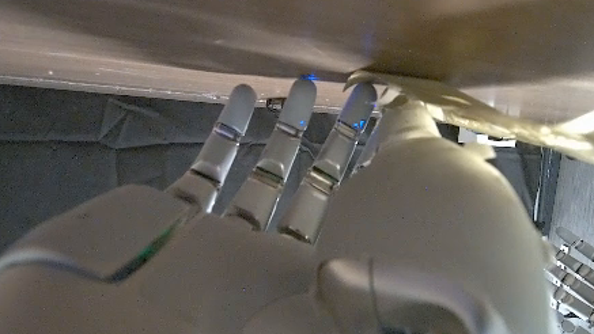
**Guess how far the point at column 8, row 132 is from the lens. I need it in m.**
Maybe 0.618 m.

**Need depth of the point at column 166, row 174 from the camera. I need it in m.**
Approximately 0.694 m.

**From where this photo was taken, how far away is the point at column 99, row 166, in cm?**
Roughly 66.2 cm from the viewpoint.

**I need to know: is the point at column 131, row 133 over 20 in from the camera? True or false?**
true

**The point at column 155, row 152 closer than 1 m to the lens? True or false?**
true

